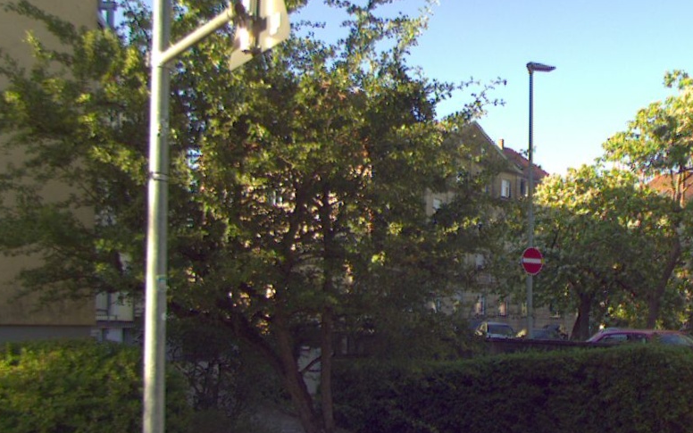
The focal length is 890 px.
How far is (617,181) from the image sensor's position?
40873 millimetres

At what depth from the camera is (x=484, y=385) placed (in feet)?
46.0

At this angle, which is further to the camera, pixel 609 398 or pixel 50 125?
pixel 609 398

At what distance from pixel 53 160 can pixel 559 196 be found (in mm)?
43664

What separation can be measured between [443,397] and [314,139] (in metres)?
9.83

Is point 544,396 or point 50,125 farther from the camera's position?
point 544,396

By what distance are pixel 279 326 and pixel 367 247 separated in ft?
4.64

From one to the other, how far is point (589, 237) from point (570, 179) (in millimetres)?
11615

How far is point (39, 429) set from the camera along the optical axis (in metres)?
5.63

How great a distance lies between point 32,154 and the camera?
7274 mm

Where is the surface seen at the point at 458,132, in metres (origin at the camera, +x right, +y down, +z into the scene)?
(0.87, -0.61, 6.87)

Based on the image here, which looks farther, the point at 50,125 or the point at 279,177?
the point at 279,177

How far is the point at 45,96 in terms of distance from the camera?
245 inches

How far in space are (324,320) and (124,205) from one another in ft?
7.19

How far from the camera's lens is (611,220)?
3862cm

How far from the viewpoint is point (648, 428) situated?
11.0 meters

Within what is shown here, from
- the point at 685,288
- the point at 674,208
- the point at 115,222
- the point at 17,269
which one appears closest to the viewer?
the point at 685,288

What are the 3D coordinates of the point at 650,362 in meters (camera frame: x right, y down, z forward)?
(3.89, 1.77, 10.87)

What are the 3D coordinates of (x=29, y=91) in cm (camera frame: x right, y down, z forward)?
(-202, -75, 609)

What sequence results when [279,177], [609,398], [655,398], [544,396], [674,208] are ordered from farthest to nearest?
1. [674,208]
2. [544,396]
3. [609,398]
4. [655,398]
5. [279,177]

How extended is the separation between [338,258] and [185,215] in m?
1.26

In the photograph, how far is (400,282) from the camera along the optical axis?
7767 mm

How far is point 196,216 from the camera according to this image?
6834 mm
